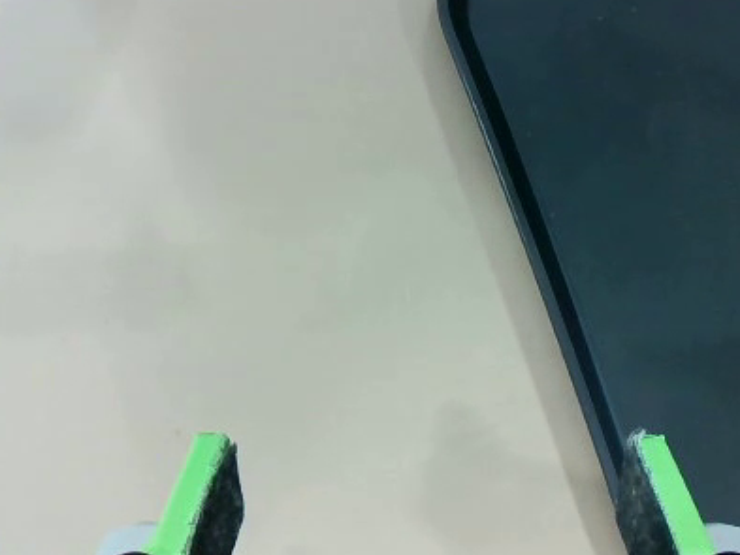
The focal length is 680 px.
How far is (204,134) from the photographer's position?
0.285m

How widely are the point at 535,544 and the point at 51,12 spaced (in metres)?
0.334

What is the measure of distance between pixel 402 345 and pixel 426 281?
28 millimetres

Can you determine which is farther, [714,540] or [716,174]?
[716,174]

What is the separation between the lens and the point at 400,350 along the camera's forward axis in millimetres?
277

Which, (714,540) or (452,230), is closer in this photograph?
(714,540)

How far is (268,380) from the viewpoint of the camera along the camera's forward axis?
27.8cm

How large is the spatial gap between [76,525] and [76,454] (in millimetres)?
34

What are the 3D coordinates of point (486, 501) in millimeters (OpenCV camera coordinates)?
(48, 95, 272)

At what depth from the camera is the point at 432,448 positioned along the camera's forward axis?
274 mm

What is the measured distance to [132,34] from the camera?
289 millimetres

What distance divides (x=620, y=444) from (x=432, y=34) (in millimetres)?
196

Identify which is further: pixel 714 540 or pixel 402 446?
pixel 402 446

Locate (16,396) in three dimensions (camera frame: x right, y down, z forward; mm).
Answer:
(-163, 55, 279)

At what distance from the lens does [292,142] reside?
0.284m

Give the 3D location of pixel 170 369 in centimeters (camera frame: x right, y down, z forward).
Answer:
(-8.5, 3.9, 27.9)

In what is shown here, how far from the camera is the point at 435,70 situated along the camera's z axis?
0.933ft

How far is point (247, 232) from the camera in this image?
0.924 ft

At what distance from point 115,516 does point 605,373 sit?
0.728ft

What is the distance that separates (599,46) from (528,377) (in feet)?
0.494

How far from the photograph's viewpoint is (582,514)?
0.889 ft
